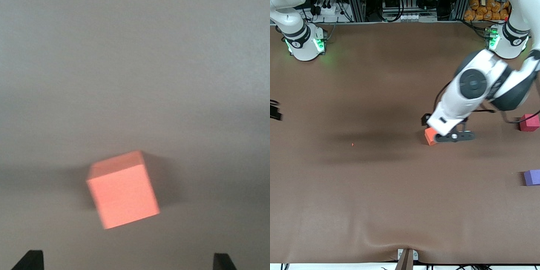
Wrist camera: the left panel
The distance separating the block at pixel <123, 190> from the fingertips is 14 cm.
